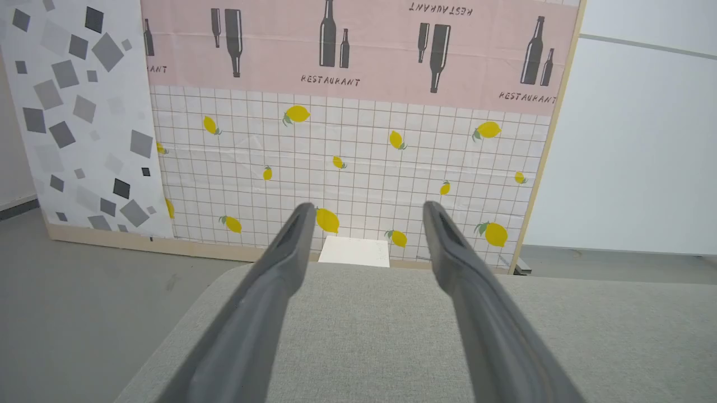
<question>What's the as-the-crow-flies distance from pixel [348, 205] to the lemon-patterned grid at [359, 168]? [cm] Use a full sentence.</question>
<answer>The Euclidean distance from pixel [348, 205] to the lemon-patterned grid at [359, 168] measures 13.8 centimeters.</answer>
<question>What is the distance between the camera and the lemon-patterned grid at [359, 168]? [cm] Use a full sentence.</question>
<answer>The lemon-patterned grid at [359, 168] has a depth from the camera of 91.7 centimeters.</answer>
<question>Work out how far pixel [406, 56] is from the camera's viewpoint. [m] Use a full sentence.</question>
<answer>Looking through the camera, pixel [406, 56] is about 0.802 meters away.</answer>
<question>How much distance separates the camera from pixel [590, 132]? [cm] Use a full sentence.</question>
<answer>The camera sees pixel [590, 132] at a depth of 99.5 centimeters.</answer>
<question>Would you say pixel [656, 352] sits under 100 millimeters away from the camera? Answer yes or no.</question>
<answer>No</answer>
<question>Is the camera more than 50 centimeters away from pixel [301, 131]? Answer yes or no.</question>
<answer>Yes</answer>
